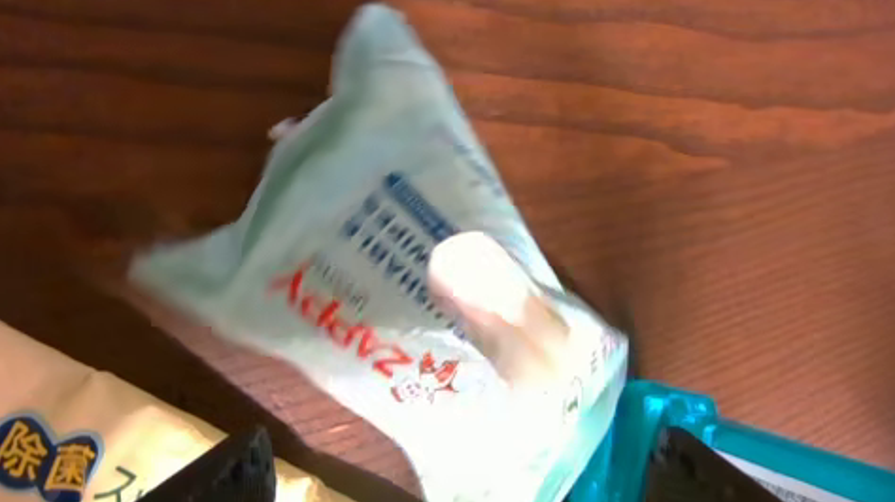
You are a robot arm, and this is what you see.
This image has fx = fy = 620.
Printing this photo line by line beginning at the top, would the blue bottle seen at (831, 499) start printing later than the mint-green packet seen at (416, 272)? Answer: yes
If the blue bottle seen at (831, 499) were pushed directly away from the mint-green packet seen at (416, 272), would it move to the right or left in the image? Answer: right
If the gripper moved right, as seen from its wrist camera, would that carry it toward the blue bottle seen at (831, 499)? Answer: yes
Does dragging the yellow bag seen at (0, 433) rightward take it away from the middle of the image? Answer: no
